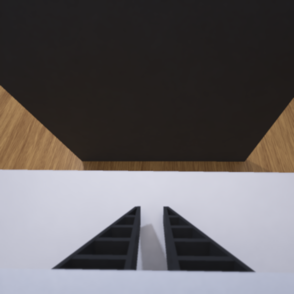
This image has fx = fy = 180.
In camera coordinates, the point at column 264, row 129 has a depth of 0.617 m.
Going straight from the point at column 264, row 129 to the point at column 34, row 165 covers 1.098 m.
The camera is separated from the point at column 34, row 165 by 0.998 m.
Of the point at column 113, row 187 and the point at column 70, row 7, the one sitting further away is the point at column 70, row 7.
